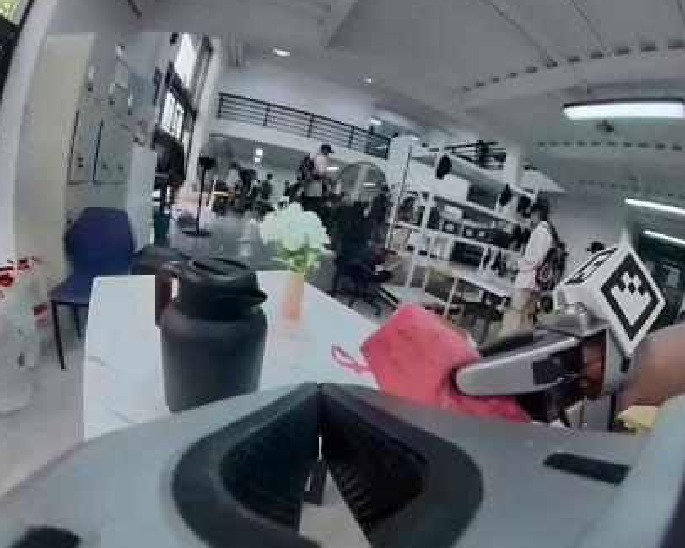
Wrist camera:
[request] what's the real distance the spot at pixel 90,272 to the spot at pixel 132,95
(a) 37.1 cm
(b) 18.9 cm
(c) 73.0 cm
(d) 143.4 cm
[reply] (d) 143.4 cm
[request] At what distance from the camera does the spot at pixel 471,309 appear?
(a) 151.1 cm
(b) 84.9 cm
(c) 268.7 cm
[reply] (c) 268.7 cm
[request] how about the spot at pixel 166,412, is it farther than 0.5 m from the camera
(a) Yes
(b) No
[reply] (b) No
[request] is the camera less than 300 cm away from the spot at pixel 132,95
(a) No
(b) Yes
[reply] (b) Yes
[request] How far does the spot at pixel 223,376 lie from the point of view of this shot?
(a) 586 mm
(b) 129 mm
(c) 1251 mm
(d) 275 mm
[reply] (d) 275 mm
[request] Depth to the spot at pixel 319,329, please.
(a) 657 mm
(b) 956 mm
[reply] (a) 657 mm
